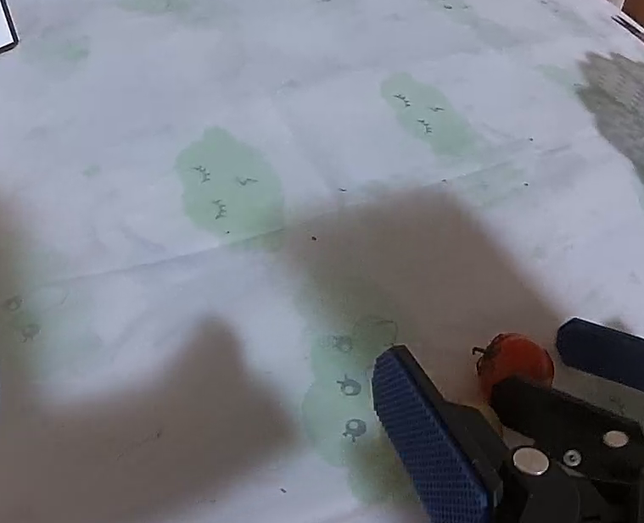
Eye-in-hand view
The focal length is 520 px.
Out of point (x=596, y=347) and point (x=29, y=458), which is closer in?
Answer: point (x=29, y=458)
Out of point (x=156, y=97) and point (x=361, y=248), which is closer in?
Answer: point (x=361, y=248)
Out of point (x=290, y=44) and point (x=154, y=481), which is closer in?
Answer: point (x=154, y=481)
